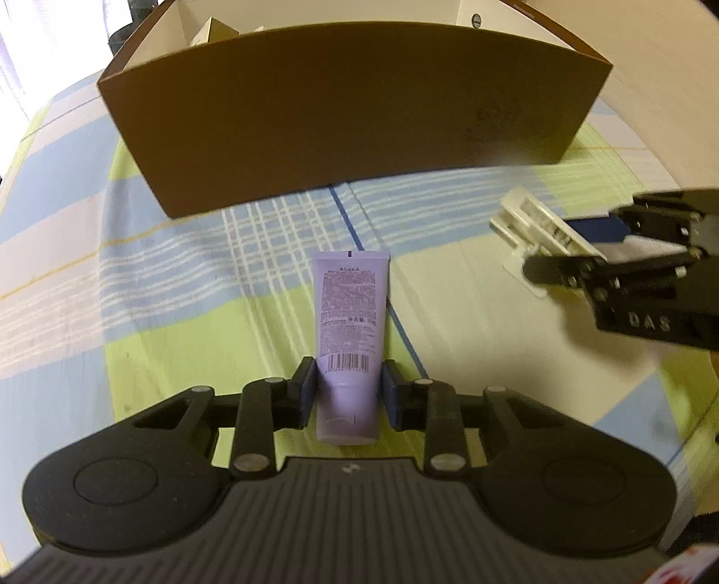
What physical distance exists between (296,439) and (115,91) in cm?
19.7

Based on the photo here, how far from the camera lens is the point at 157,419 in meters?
0.075

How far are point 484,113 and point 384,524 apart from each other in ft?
0.753

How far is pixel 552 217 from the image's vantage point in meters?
0.181

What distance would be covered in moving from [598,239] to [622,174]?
195 millimetres

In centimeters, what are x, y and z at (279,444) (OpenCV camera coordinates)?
(-3.5, 7.7, 14.9)

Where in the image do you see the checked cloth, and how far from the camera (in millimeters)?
[180,279], 190 millimeters

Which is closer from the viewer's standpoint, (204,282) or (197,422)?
(197,422)

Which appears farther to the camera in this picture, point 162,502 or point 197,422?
point 197,422

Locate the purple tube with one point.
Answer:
[351,324]

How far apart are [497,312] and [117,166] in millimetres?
325

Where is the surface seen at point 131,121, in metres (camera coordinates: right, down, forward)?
(-0.116, -0.087, 0.134)

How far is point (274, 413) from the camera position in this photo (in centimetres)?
10.3

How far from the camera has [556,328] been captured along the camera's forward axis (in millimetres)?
186

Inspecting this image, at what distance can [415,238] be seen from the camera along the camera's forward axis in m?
0.211

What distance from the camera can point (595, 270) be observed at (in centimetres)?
13.2

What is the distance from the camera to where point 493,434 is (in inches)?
3.06

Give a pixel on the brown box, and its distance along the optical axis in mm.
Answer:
[342,117], 176 mm

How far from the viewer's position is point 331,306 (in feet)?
0.546
